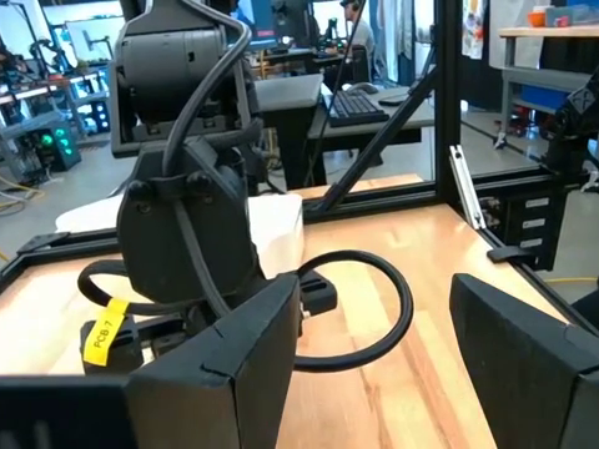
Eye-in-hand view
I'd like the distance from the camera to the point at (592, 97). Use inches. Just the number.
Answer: 24.8
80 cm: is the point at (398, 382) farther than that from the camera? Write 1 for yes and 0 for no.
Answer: 0
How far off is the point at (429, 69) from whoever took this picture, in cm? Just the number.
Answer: 61.9
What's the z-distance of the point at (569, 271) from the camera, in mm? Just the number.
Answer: 1730
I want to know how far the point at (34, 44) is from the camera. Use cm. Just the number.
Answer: 489.6
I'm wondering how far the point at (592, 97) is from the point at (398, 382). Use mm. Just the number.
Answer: 597
